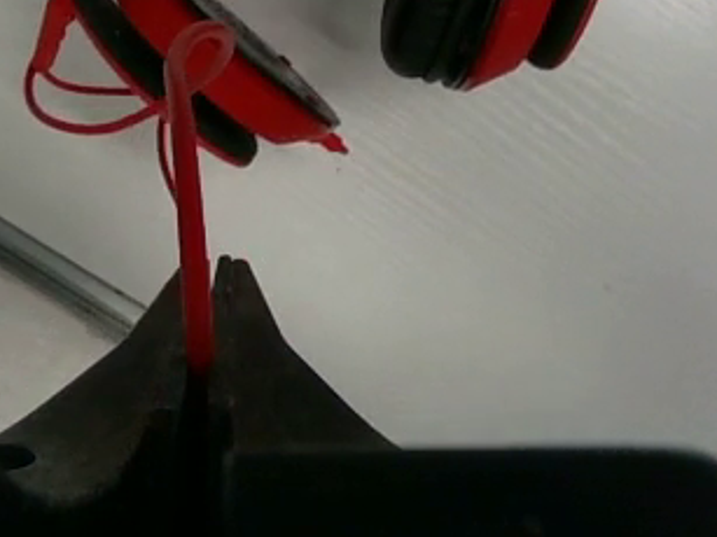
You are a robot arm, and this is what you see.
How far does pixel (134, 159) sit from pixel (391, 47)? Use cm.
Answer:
13.9 cm
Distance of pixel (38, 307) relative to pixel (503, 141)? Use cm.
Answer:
20.6 cm
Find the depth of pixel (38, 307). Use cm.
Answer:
38.4 cm
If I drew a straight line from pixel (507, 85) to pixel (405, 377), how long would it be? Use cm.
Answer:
13.1 cm
